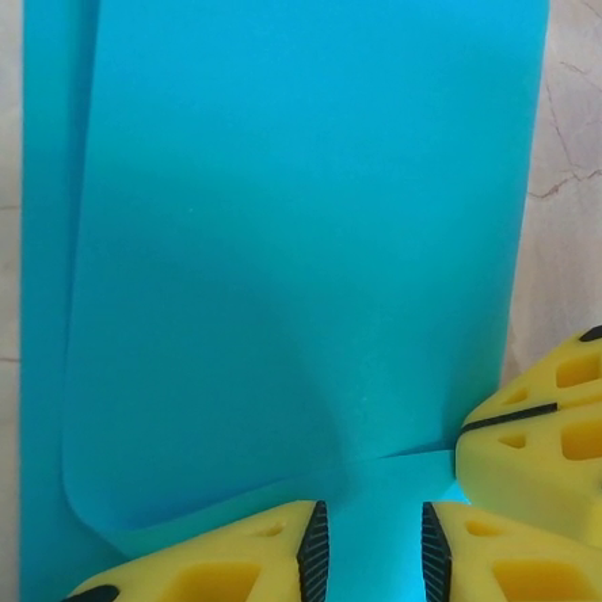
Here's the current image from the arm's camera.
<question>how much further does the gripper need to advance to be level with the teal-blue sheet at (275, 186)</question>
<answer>1.7 centimeters</answer>
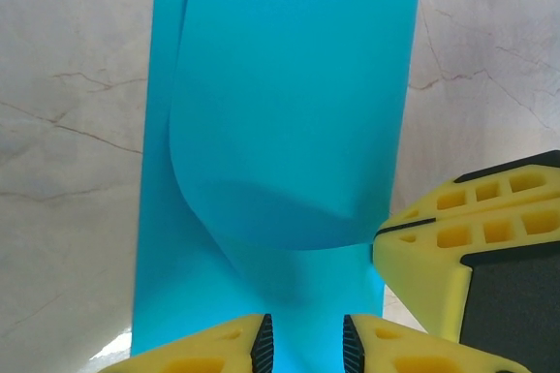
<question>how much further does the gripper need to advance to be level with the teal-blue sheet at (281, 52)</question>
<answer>5.5 centimeters</answer>
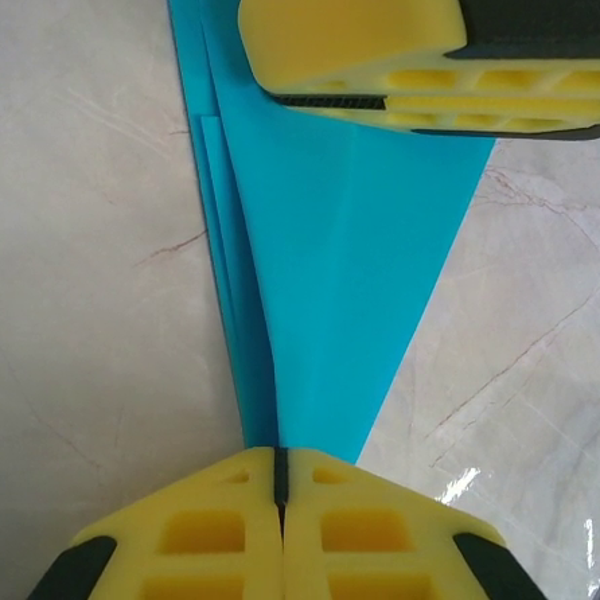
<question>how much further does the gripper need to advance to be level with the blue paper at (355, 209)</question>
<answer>3.9 centimeters</answer>
